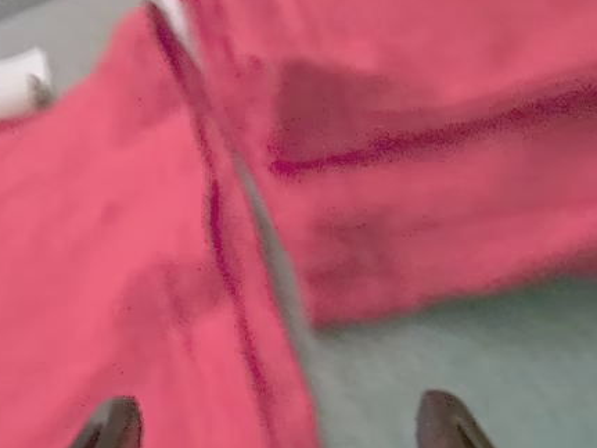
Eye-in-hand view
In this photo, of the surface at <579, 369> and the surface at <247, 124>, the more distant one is the surface at <247, 124>.
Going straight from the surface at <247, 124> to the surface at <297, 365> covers 0.053 metres.
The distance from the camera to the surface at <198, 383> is 0.137 metres.
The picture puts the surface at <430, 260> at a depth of 0.135 metres.
